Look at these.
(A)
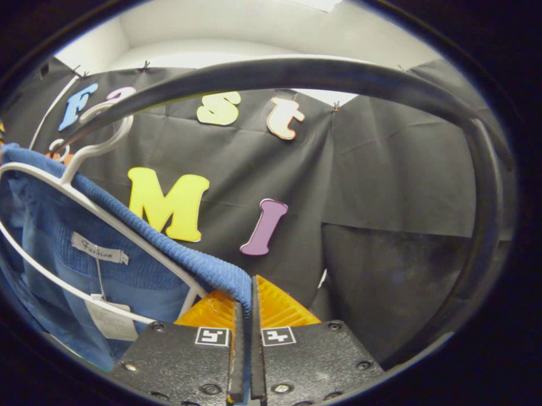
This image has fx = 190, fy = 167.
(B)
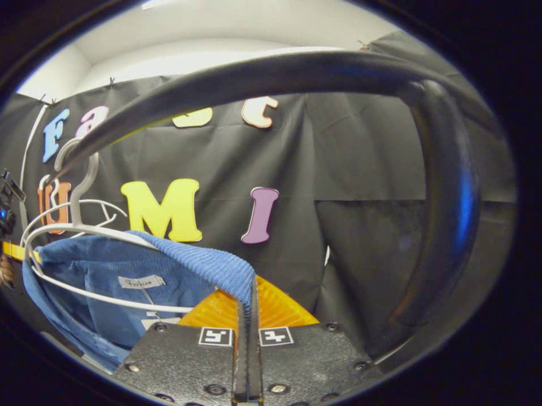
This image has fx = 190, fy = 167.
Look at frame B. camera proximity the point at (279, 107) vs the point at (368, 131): point at (368, 131)
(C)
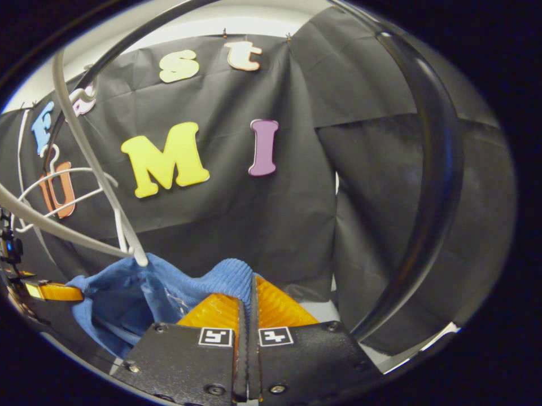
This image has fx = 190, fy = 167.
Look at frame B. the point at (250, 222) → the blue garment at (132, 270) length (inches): 25.1
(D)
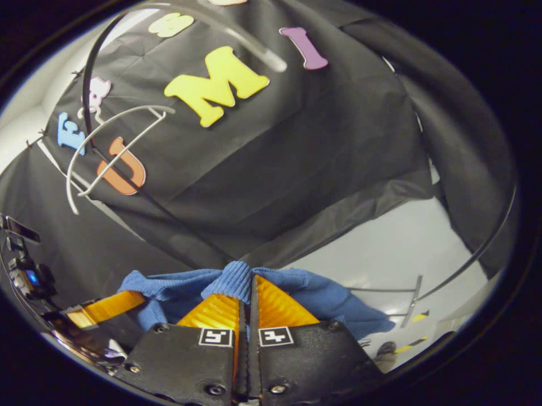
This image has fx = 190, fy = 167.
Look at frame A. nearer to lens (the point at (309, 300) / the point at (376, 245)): point at (376, 245)
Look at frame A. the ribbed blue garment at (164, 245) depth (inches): 3.7
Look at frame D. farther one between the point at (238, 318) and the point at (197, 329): point at (238, 318)
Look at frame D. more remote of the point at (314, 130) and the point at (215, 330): point at (314, 130)
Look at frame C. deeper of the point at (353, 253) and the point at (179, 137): point at (353, 253)
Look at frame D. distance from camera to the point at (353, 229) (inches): 42.7
